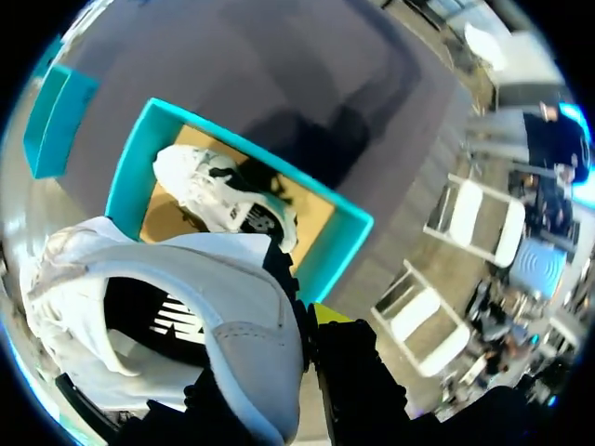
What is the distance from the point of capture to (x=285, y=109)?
0.33 m

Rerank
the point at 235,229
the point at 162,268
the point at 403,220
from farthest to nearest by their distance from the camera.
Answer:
1. the point at 403,220
2. the point at 235,229
3. the point at 162,268

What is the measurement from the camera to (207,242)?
0.10 metres

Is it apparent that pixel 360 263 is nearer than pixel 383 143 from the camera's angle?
No

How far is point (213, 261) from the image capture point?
80 millimetres

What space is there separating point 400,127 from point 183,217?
1.691 ft

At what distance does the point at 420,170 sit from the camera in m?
0.40

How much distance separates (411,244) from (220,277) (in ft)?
1.66

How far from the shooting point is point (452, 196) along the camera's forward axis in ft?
4.38

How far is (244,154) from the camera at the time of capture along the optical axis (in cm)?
33.9

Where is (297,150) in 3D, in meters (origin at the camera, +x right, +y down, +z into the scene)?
(0.002, -0.148, 0.355)

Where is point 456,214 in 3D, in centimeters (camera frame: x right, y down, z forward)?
(91.2, -7.7, 84.6)

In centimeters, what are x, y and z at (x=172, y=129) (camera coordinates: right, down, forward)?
(-22.5, -17.9, 27.4)

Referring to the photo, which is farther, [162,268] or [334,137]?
[334,137]

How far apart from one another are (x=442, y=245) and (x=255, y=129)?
6.014 ft

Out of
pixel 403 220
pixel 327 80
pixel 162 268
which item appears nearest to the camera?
pixel 162 268

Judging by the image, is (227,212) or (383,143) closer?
(227,212)

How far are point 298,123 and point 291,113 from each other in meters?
0.02

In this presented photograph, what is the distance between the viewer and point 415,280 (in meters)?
1.46

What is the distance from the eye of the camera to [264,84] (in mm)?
310

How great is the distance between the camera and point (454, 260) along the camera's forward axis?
4.959 ft

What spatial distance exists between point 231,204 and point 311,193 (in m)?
0.17

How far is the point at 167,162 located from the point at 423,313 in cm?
150.2
